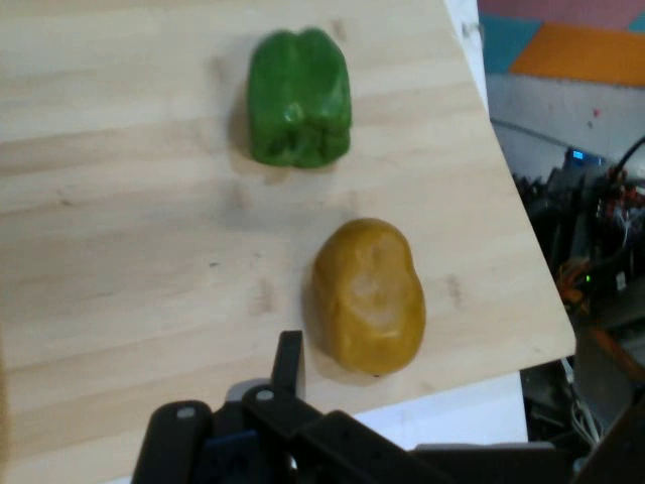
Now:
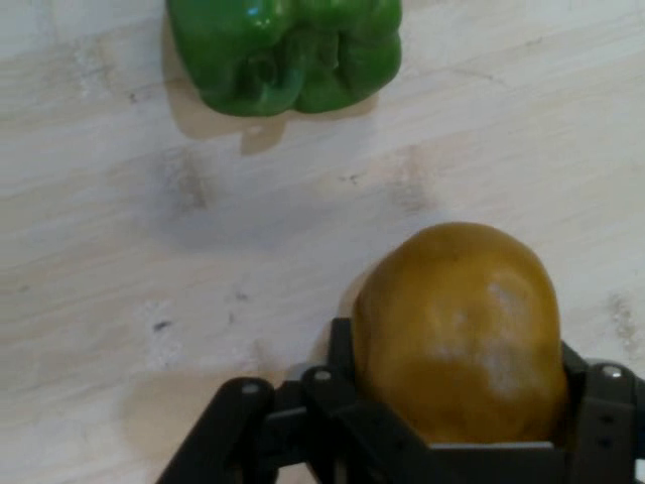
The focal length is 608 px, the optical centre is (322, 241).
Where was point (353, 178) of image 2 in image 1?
[321, 203]
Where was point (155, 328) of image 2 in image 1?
[210, 265]
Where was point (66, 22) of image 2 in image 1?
[178, 110]
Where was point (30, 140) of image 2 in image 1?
[154, 166]
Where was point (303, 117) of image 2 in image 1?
[298, 170]
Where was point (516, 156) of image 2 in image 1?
[405, 203]
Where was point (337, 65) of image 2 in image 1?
[319, 145]
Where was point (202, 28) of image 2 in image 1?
[262, 118]
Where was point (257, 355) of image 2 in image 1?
[262, 285]
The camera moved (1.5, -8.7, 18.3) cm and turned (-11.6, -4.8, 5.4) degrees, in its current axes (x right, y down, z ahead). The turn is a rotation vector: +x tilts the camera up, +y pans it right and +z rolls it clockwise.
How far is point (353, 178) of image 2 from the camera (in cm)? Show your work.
Same point in image 1: (321, 203)
Lens distortion: small
Without the rotation = (321, 203) rotated by (11.6, 4.8, -5.4) degrees = (363, 74)
Shift in y = 74 - 178 = -104 px
Pixels from centre = 74 - 241 = -167 px
Depth = (focal length × move down - pixels from centre × move ahead) / shift = (608 × (-8.7) - (-167) × 18.3) / (-104) = (-5289.6 - (-3056.1)) / (-104) = -2233.5 / (-104) = 21.5 cm
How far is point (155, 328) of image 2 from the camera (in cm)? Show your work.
Same point in image 1: (210, 265)
Lens distortion: small
Without the rotation = (210, 265) rotated by (11.6, 4.8, -5.4) degrees = (258, 150)
Shift in y = 150 - 328 = -178 px
Pixels from centre = 150 - 241 = -91 px
Depth = (focal length × move down - pixels from centre × move ahead) / shift = (608 × (-8.7) - (-91) × 18.3) / (-178) = (-5289.6 - (-1665.3)) / (-178) = -3624.3 / (-178) = 20.4 cm
